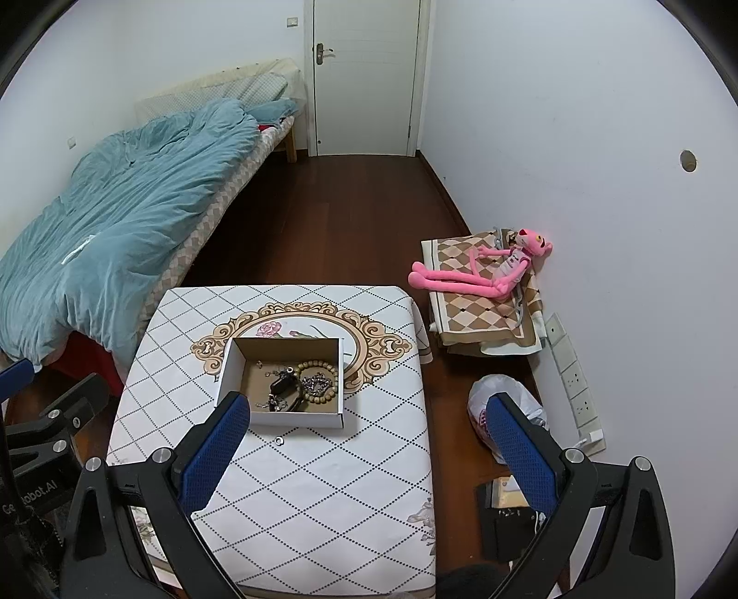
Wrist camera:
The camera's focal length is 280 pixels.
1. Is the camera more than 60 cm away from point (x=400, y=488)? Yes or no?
No
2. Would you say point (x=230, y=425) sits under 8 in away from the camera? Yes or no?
Yes
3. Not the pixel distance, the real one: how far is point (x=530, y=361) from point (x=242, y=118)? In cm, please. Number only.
184.9
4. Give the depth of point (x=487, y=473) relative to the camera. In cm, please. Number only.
74.2
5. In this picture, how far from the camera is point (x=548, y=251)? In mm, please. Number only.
775
